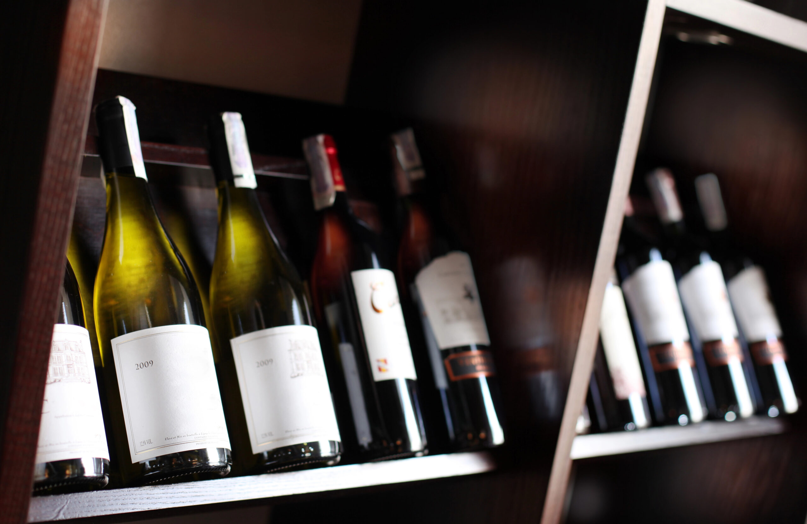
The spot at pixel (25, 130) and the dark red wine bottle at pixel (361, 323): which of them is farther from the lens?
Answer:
the dark red wine bottle at pixel (361, 323)
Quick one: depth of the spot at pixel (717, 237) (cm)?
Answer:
113.0 cm
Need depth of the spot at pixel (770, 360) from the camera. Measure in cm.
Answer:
103.1 cm
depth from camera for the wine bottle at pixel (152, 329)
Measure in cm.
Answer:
63.9 cm
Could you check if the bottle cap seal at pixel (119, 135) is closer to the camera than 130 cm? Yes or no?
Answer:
yes
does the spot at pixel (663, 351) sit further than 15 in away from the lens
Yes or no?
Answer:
yes
